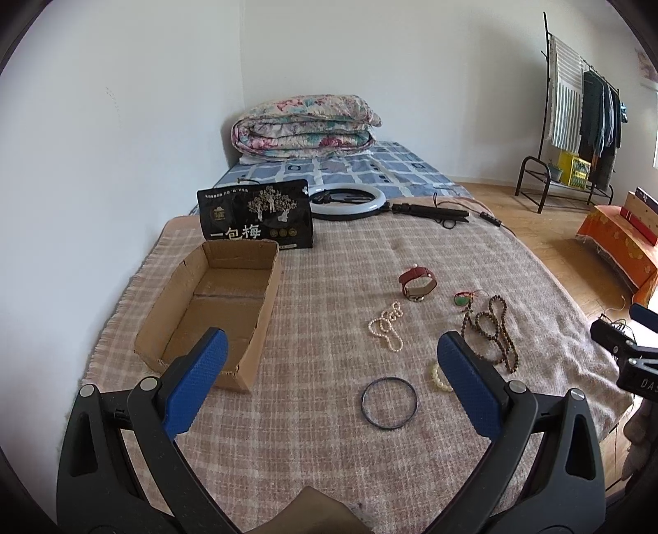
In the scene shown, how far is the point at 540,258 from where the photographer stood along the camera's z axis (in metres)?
0.996

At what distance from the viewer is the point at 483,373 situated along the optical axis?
0.233 feet

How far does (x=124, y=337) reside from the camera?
0.324 m

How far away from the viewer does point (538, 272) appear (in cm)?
42.7

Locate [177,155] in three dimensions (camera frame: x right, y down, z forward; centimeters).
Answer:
(-50.2, -34.0, 67.6)

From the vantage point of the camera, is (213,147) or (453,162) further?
(453,162)

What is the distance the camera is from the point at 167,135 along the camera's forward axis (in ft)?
1.973

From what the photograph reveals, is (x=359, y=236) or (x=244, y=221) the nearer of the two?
(x=244, y=221)

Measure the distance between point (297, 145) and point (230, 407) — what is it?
117.2cm

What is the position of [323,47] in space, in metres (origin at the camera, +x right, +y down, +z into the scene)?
(-0.045, -1.358, 1.209)

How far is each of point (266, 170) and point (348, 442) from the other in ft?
3.520

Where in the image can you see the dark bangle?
(390, 403)

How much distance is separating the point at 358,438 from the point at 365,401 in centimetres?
4.9

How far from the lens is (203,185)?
89.6 cm

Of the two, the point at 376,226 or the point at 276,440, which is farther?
the point at 376,226

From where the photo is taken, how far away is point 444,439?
8.48 inches

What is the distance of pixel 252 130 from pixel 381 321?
1123mm

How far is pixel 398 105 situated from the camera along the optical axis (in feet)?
4.825
